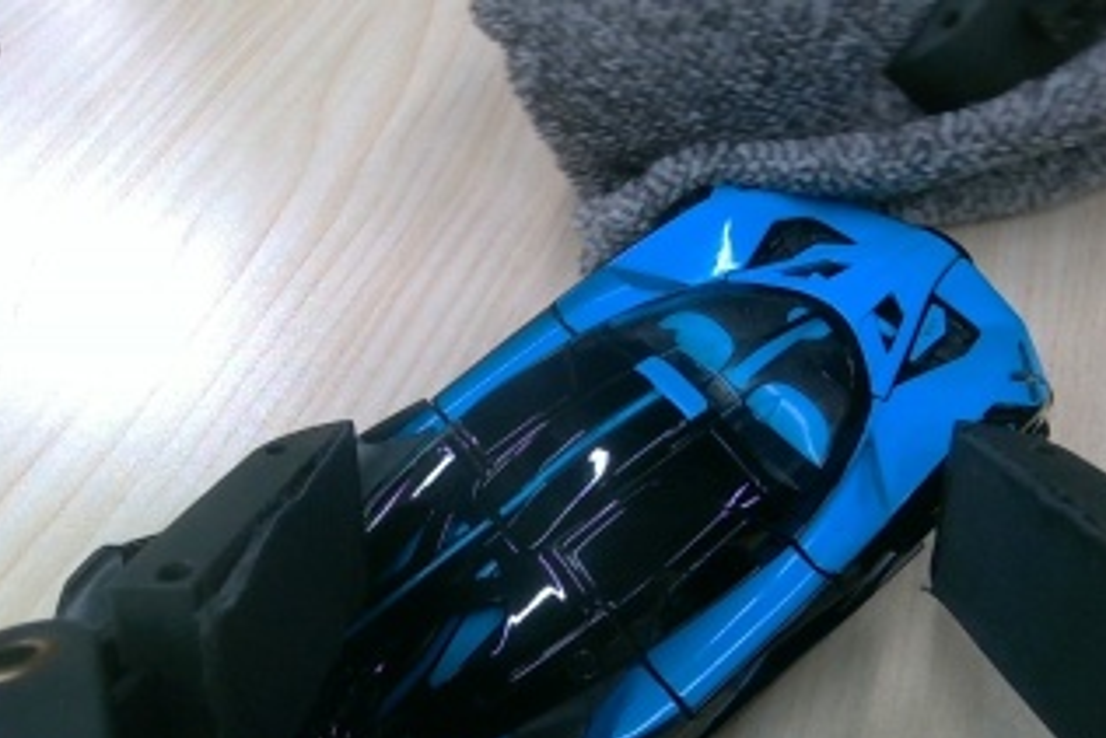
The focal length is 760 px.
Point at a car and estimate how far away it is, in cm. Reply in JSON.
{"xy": [652, 498], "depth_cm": 9.4}
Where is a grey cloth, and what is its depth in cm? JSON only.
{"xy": [684, 96], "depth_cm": 12.9}
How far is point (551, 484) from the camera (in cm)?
9.5
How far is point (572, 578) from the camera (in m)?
0.091
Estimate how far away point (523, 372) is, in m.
0.114
